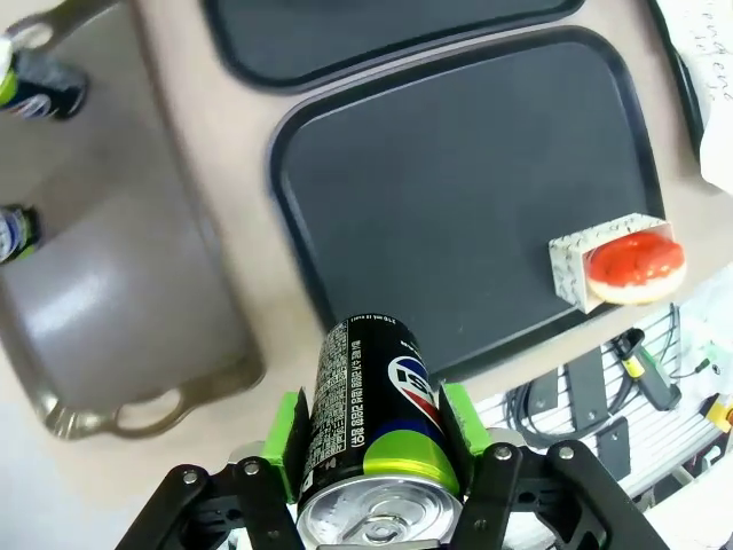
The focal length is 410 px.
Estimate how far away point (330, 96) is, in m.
0.30
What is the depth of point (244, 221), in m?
0.32
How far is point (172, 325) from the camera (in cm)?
33.6
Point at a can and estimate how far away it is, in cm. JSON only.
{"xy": [380, 481], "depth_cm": 9.2}
